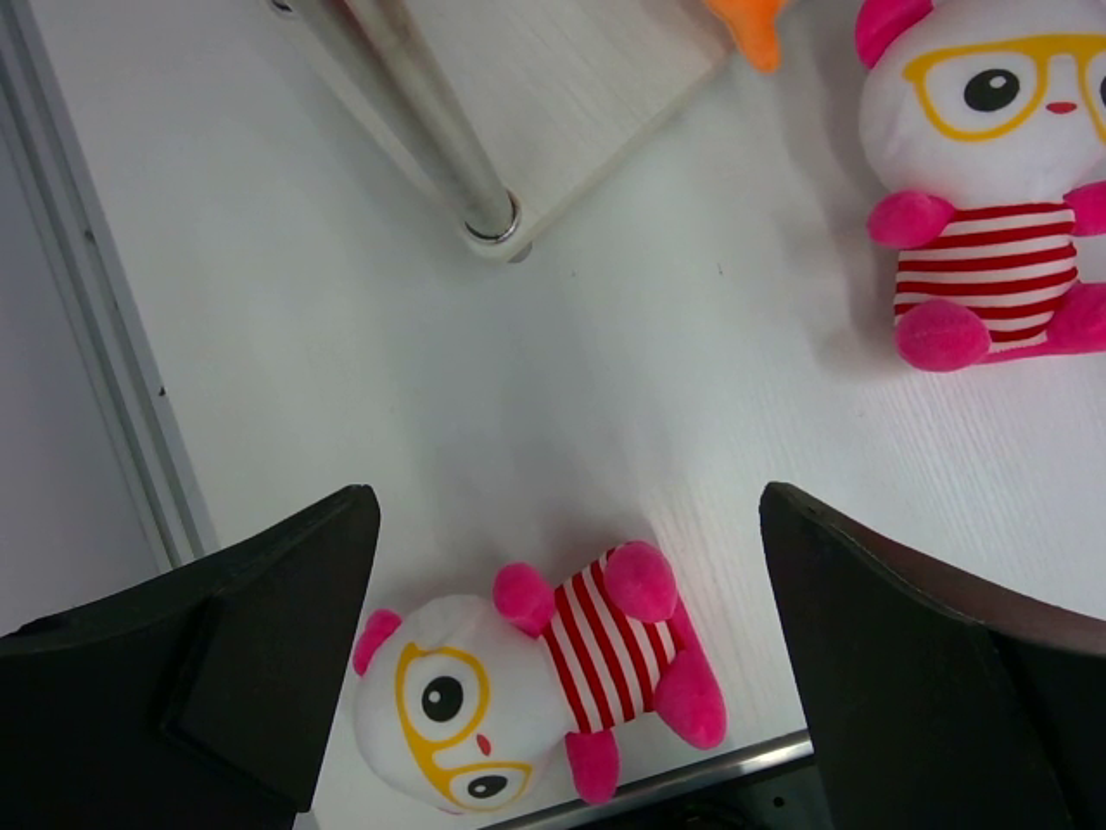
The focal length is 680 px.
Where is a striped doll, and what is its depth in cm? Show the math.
Location: (474, 687)
Endpoints: (361, 752), (695, 635)
Span in the image = sqrt((695 - 361)^2 + (752 - 635)^2) = 354 px
True span ≈ 18.3 cm
Distance = focal length * true span / span in the image = 680 * 18.3 / 354 = 35.2 cm
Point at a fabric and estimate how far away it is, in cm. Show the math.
Location: (609, 656)
Endpoints: (582, 570), (640, 713)
Span in the image = sqrt((640 - 582)^2 + (713 - 570)^2) = 154 px
True span ≈ 8.0 cm
Distance = focal length * true span / span in the image = 680 * 8.0 / 154 = 35.3 cm
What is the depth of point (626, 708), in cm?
35.0
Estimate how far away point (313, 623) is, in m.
0.114
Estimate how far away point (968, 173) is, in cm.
31.9
